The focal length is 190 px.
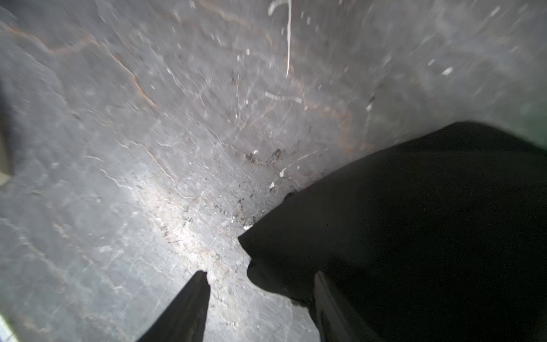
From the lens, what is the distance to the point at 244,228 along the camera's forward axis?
0.157 metres

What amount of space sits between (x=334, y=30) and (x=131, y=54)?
0.173 metres

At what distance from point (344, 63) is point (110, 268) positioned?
0.250m

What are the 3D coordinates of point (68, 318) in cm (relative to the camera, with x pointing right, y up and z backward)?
(-15.6, -10.9, -15.2)

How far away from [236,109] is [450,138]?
0.176m

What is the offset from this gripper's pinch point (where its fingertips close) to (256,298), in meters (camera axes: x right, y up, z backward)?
(-0.007, -0.046, -0.060)

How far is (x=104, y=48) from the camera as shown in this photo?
0.160 metres

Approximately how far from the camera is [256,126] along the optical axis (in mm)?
160

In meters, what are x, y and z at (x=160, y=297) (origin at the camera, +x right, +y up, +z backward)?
(-0.083, -0.095, -0.154)

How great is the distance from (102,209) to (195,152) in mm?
86

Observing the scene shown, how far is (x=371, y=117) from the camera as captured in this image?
0.535 feet

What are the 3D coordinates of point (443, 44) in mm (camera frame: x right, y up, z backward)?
(157, 103, -167)

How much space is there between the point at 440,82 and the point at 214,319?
266 millimetres

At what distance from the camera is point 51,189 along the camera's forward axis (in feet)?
0.507

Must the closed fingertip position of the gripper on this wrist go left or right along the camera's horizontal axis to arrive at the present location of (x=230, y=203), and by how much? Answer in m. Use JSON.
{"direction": "left", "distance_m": 0.028}

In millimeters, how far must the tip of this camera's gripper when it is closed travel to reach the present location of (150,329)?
49

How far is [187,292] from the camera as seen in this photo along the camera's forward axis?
0.078 m

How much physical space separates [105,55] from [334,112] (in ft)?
0.644

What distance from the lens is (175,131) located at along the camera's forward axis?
159 mm

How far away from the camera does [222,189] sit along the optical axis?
158mm

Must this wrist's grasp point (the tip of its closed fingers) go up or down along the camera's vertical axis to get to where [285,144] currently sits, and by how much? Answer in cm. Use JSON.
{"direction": "up", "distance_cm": 7.2}

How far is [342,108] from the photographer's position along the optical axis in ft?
0.534
